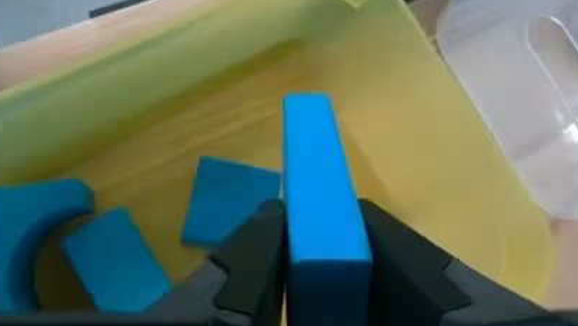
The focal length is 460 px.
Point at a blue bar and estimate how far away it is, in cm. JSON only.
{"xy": [320, 218], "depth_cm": 8.8}
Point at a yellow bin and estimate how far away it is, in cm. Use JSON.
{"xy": [448, 153], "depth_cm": 16.3}
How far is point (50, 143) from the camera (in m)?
0.16
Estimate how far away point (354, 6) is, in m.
0.17
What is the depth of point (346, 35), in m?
0.18
